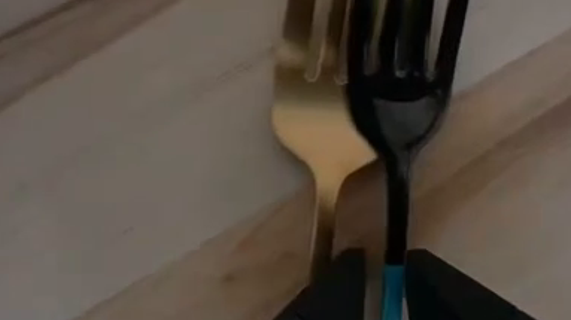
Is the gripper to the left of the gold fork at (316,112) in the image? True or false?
false

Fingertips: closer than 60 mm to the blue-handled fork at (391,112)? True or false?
true

